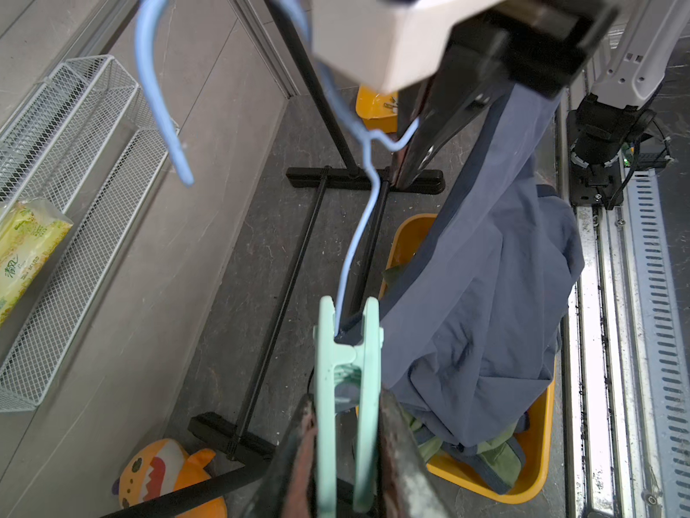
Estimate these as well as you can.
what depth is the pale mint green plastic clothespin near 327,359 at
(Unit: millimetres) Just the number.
87
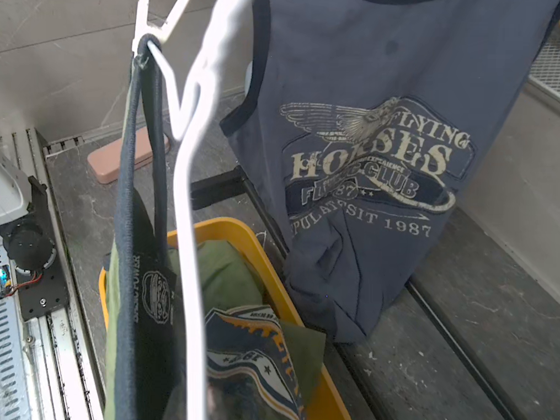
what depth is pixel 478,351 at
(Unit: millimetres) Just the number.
635
